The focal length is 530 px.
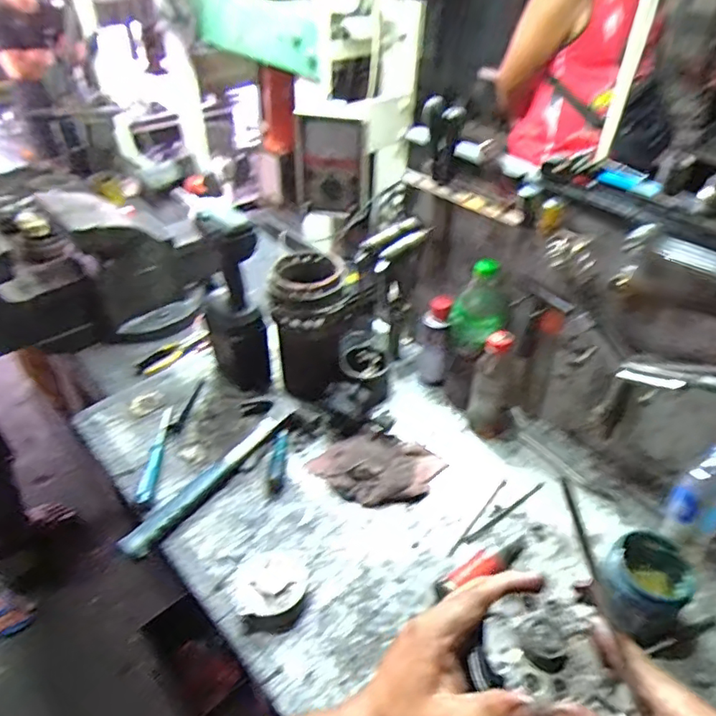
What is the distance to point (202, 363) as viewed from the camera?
1002 mm

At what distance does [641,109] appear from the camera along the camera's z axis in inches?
62.56

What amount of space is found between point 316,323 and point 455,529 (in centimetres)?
36.5

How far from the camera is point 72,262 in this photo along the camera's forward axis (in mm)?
1075

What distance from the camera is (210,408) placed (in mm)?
906

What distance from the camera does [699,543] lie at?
0.658 m

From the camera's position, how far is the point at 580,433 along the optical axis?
85.0cm

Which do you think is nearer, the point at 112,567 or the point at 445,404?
the point at 445,404

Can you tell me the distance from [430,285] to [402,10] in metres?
0.788

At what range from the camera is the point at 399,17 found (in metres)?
1.297

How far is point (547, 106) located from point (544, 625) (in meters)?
1.711

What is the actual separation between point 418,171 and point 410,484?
18.82 inches

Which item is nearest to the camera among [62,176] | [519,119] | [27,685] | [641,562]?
[641,562]

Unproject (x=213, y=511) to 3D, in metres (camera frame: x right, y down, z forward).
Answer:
(-0.210, 0.223, 0.770)

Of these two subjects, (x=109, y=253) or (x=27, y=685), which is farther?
(x=27, y=685)

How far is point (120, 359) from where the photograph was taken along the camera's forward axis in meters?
1.055

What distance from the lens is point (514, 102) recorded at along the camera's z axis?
1748 millimetres

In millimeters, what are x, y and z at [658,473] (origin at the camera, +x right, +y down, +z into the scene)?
(437, 168, 770)

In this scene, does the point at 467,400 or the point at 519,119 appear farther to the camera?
the point at 519,119

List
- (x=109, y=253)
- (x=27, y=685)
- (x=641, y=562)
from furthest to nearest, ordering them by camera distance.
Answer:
(x=27, y=685), (x=109, y=253), (x=641, y=562)

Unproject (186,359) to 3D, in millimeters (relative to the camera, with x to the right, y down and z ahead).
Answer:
(-333, 2, 1032)

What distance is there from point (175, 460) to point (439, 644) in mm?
587

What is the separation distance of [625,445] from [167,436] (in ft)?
2.331
